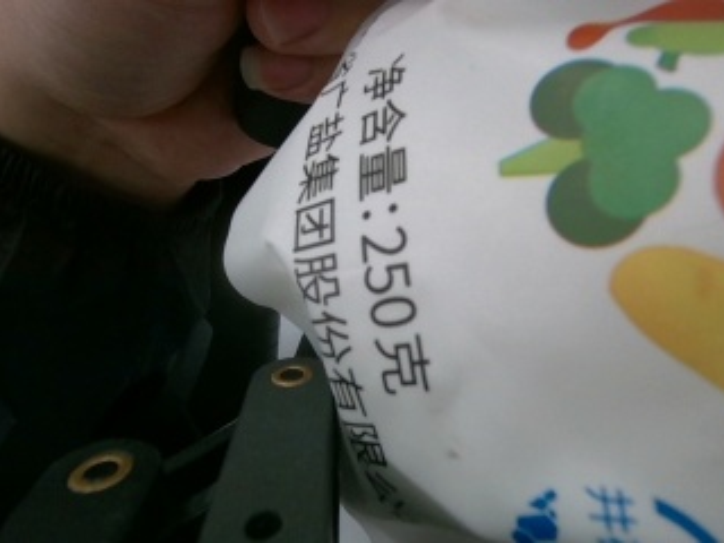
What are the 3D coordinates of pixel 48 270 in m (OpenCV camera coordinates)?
(-0.101, 0.000, 0.167)

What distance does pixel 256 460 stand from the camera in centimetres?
7.2

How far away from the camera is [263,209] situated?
90 mm

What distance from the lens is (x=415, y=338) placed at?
0.228 feet

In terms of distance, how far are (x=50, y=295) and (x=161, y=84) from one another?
0.276 ft

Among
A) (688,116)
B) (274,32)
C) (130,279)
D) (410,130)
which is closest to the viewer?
(688,116)

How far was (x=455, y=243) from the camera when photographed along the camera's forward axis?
6.6 centimetres

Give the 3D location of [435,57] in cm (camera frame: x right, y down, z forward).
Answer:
(1.1, -3.3, 7.4)

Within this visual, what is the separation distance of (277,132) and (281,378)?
0.288 ft

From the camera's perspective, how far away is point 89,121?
0.486 ft

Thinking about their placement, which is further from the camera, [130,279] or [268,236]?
[130,279]

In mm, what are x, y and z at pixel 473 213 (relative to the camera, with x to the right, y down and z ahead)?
(15, -8, 64)

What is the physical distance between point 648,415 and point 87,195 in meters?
0.172

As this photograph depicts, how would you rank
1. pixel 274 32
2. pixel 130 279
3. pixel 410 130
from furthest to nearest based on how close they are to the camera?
pixel 130 279, pixel 274 32, pixel 410 130

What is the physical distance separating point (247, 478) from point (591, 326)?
0.049 meters

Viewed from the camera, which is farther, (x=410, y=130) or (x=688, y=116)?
(x=410, y=130)

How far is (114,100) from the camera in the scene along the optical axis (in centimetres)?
13.6

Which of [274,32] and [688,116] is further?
[274,32]

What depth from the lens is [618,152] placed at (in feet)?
0.182

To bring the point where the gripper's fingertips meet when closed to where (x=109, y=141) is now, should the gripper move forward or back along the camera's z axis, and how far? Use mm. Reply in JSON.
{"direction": "forward", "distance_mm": 44}

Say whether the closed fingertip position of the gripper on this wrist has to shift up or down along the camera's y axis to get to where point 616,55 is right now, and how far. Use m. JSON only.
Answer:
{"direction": "up", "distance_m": 0.033}

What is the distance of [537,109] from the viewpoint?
0.063 meters

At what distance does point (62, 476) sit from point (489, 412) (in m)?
0.060

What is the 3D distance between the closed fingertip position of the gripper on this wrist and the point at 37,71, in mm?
120

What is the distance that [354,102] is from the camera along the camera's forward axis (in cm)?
8.2

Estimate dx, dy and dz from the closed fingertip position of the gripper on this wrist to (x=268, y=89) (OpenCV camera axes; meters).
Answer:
(-0.044, -0.057, 0.026)

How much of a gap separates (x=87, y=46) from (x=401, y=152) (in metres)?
0.092
